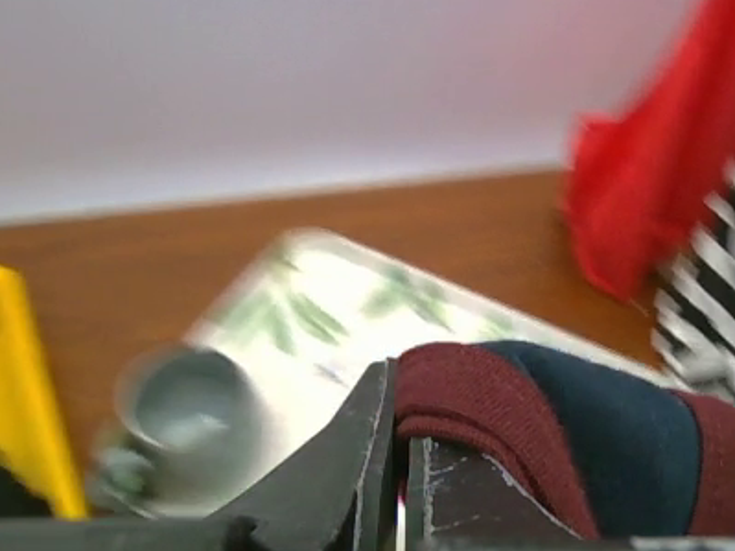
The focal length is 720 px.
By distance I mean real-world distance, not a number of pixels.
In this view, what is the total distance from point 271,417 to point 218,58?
1.116 feet

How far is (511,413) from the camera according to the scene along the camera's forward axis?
10.4 centimetres

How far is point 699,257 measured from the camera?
618 mm

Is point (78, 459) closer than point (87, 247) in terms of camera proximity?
Yes

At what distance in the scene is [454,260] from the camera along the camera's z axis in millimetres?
718

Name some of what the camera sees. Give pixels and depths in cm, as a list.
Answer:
- strap (586, 435): 11.7 cm

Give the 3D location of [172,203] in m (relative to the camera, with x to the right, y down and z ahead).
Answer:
(-0.196, -0.073, 0.755)

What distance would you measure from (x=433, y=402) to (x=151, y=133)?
68.6 cm

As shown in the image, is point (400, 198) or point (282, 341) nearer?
point (282, 341)

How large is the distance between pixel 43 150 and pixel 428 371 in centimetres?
70.3

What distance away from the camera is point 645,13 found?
29.85 inches

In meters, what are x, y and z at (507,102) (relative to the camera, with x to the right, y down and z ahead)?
(0.160, -0.198, 0.805)

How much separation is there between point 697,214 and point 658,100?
0.131 meters

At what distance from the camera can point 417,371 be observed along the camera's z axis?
11.4 centimetres

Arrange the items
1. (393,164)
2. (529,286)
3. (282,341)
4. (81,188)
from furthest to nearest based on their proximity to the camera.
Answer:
(393,164)
(81,188)
(529,286)
(282,341)

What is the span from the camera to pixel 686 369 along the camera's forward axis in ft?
2.032

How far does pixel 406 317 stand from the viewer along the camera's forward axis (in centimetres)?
66.1

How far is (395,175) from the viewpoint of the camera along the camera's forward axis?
81.1 centimetres
